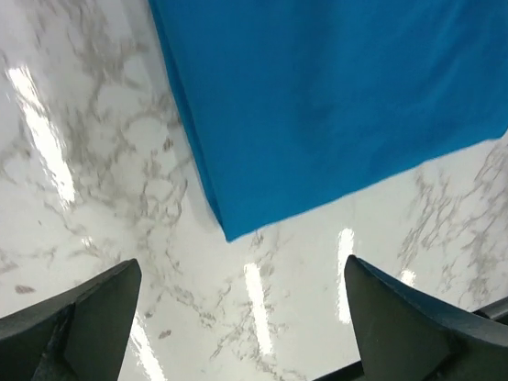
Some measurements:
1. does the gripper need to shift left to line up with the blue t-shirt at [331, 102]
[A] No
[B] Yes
[A]
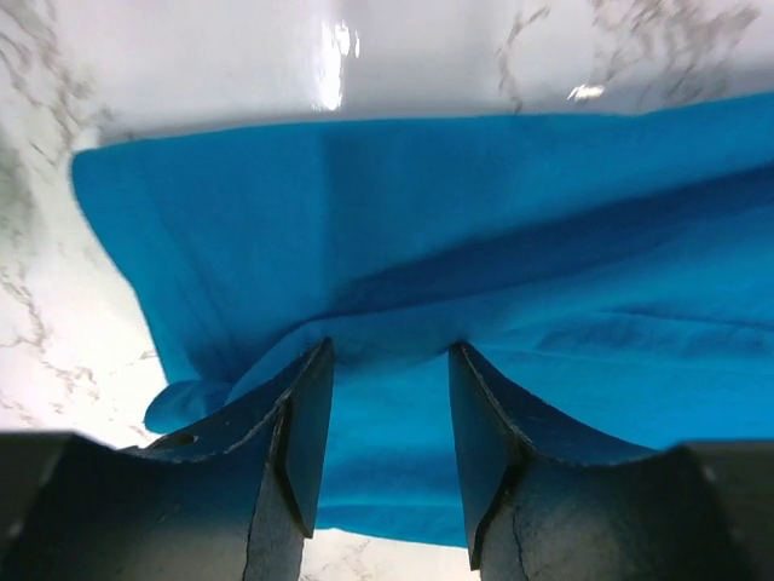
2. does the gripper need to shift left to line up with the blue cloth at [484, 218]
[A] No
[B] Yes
[A]
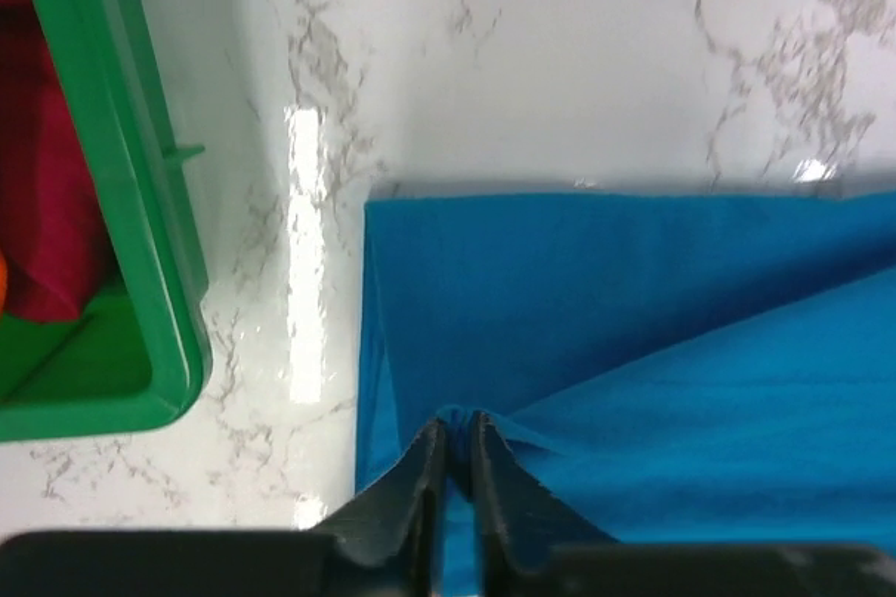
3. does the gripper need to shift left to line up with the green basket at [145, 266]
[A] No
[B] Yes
[B]
